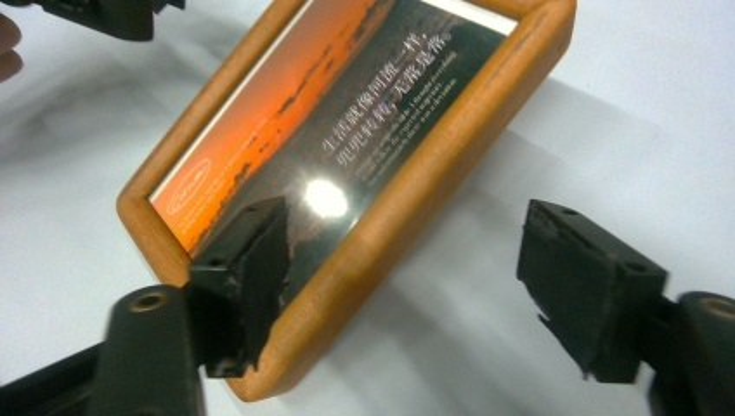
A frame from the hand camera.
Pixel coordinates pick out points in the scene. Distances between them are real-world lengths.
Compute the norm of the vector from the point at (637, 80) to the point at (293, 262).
17.0 cm
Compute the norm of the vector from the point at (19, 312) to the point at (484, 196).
21.7 cm
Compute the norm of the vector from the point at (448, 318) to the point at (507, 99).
7.8 cm
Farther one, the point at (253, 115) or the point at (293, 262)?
the point at (253, 115)
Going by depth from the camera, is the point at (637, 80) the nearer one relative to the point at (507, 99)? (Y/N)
N
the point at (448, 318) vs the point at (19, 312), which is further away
the point at (19, 312)
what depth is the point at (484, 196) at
15.7 cm
